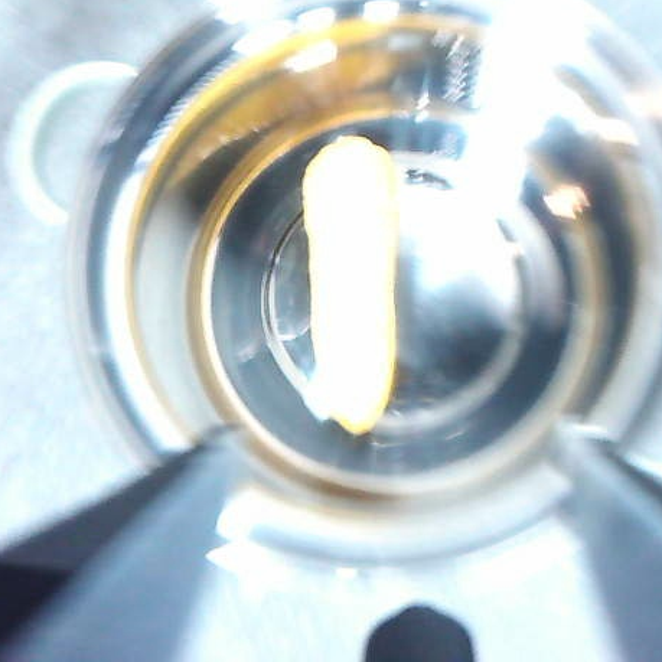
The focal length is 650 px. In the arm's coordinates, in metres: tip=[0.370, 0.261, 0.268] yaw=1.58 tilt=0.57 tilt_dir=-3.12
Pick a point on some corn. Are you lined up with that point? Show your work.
Corn: at (351, 280)
Going straight down, the gripper lands at: (413, 454)
Offset right in the picture ≈ -0.029 m
Offset up in the picture ≈ 0.079 m
Picture right, in the arm's axes = (cos(yaw), sin(yaw)) = (cos(1.58), sin(1.58)) = (-0.009, 1.000)
Picture up, in the arm's axes = (-sin(yaw), cos(yaw)) = (-1.000, -0.009)
Move = offset right * picture right + offset up * picture up = -0.029 * (-0.009, 1.000) + 0.079 * (-1.000, -0.009) = (-0.079, -0.030) m
New position = tip + move = (0.370, 0.261) + (-0.079, -0.030) = (0.291, 0.231) m
Distance to move = sqrt((-0.079)^2 + (-0.030)^2) = 0.085 m
Lined up (within 0.02 m)? 0.085 >= 0.02, so no
